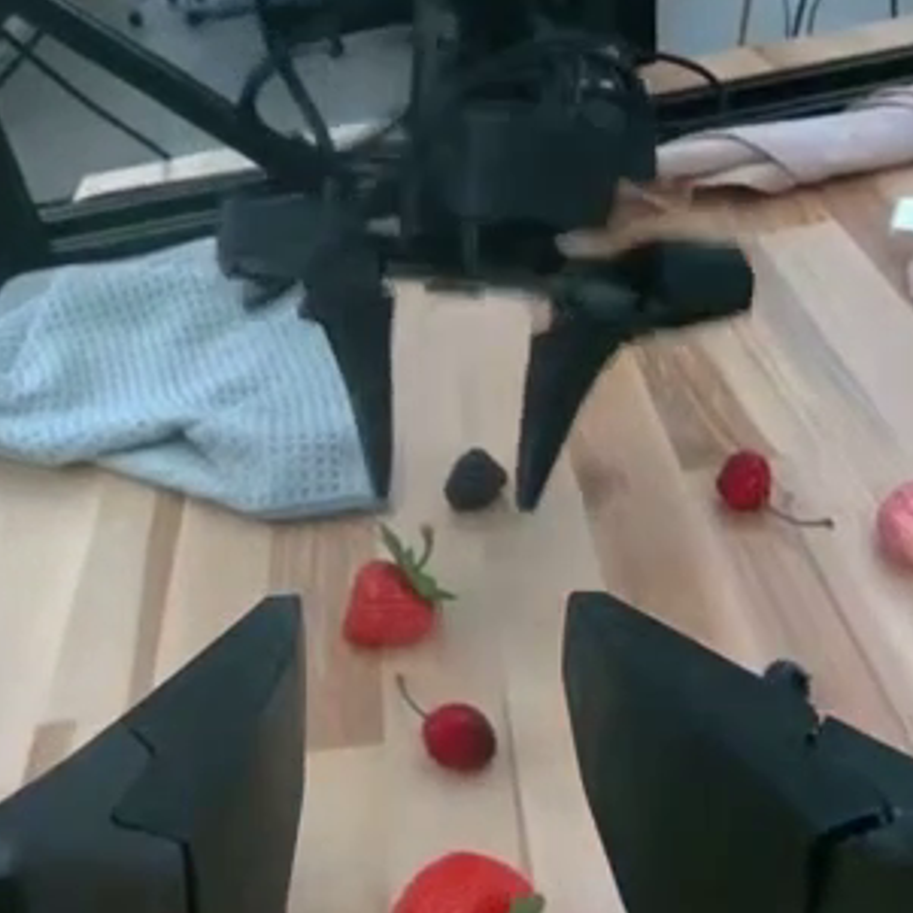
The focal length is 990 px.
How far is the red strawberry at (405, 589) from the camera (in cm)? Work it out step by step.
Actual size ≈ 3.5 cm
Edges: (355, 577), (446, 599)
Size in the image = sqrt((446 - 355)^2 + (599 - 577)^2) = 94 px
Distance from the camera = focal length * actual size / size in the image = 990 * 3.5 / 94 = 36.9 cm
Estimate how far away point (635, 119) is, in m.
0.28
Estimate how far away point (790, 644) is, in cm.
33.7
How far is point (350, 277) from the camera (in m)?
0.32
